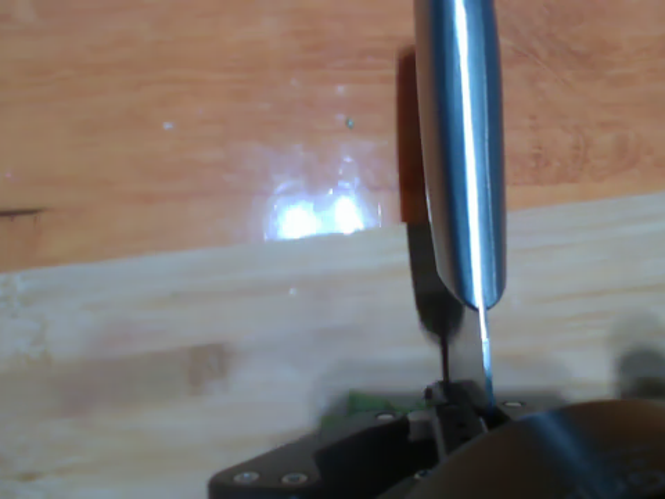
Tell me how far into the scene point [6, 178] sits, measured from the camera. I need it in cm. 27.9 cm
Distance of point [232, 194] relative to point [6, 178]? I need it in cm. 9.8 cm
Quick one: depth of point [342, 290]? I need it in cm. 26.0 cm
Is point [629, 392] more than 20 cm from where the picture was taken? True or false? true
From this vantage point, how far off is point [232, 194]? I need it in cm. 27.8 cm
How far back from the lens is point [209, 417]? I need it in cm. 25.7 cm
distance from camera to point [636, 333]? I need it in cm. 25.9 cm
Q: distance between point [629, 392] and point [209, 417]? I need it in cm. 17.4 cm
